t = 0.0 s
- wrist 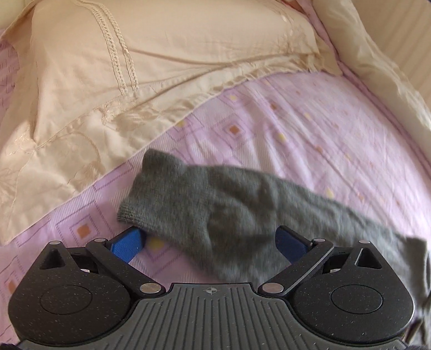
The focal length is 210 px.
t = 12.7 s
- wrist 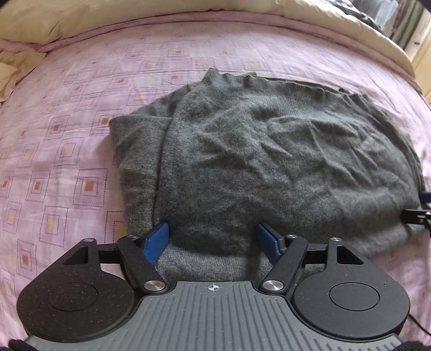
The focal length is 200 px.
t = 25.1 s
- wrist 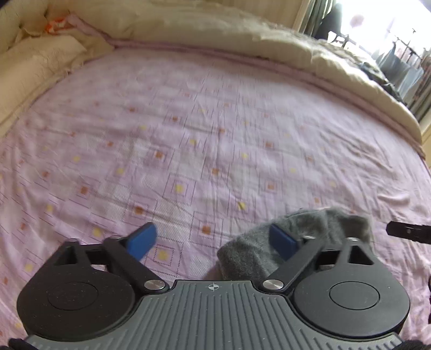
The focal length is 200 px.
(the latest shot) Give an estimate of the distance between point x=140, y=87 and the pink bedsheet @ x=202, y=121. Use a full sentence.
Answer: Between point x=140, y=87 and the pink bedsheet @ x=202, y=121, the distance is 16.6 cm.
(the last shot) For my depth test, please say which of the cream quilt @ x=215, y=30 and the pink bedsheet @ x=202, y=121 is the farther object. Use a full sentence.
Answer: Comparing the cream quilt @ x=215, y=30 with the pink bedsheet @ x=202, y=121, the object at greater depth is the cream quilt.
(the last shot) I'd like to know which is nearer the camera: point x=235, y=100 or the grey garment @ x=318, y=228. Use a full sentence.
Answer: Depth-wise, of point x=235, y=100 and the grey garment @ x=318, y=228, the nearer is the grey garment @ x=318, y=228.
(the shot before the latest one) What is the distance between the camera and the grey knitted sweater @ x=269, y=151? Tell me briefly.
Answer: The grey knitted sweater @ x=269, y=151 sits 18.8 cm from the camera.
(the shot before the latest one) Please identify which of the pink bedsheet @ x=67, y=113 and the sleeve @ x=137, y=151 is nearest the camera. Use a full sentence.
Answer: Comparing the pink bedsheet @ x=67, y=113 and the sleeve @ x=137, y=151, the smaller distance from the camera belongs to the sleeve.
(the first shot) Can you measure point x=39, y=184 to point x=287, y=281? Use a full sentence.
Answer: In the real scene, point x=39, y=184 and point x=287, y=281 are separated by 18.9 cm, point to point.
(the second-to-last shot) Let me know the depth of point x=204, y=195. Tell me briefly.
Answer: Point x=204, y=195 is at a depth of 16.0 cm.
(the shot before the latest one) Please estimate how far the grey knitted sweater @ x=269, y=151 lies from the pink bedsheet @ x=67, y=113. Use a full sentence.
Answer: The 3D distance between the grey knitted sweater @ x=269, y=151 and the pink bedsheet @ x=67, y=113 comes to 27.2 cm.
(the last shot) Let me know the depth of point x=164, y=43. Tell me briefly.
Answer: The camera sees point x=164, y=43 at a depth of 50.5 cm.
